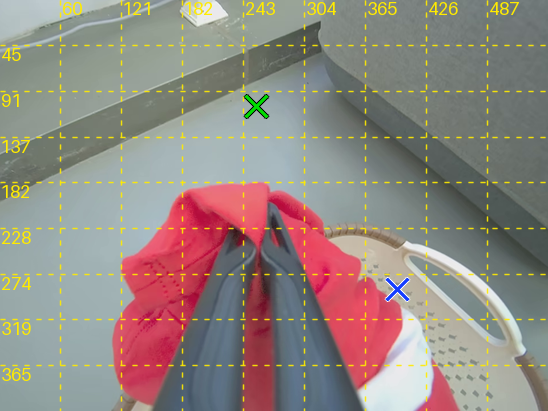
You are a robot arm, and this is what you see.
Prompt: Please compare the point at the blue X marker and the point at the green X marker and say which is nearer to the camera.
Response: point at the blue X marker

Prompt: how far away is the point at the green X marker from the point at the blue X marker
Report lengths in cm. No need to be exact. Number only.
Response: 39

